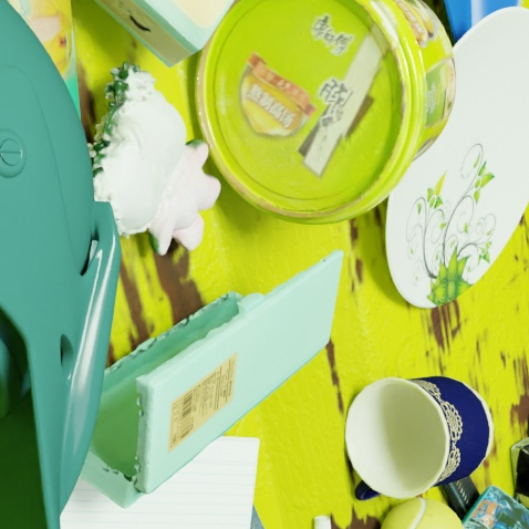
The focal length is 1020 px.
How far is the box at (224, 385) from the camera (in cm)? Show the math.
Edges: (81, 473), (342, 258)
Physical size ≈ 18.2 cm
Apparent size = √((342 − 81)² + (473 − 258)²) = 338 px
Depth = focal length × physical size ÷ apparent size = 1020 × 18.2 ÷ 338 = 54.9 cm
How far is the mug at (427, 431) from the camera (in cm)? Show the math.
Edges: (344, 437), (493, 437)
Physical size ≈ 11.1 cm
Apparent size = 493 − 344 = 149 px
Depth = focal length × physical size ÷ apparent size = 1020 × 11.1 ÷ 149 = 76.0 cm
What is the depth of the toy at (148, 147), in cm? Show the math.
Edges: (122, 64), (194, 248)
Physical size ≈ 11.1 cm
Apparent size = √((194 − 122)² + (248 − 64)²) = 198 px
Depth = focal length × physical size ÷ apparent size = 1020 × 11.1 ÷ 198 = 57.2 cm
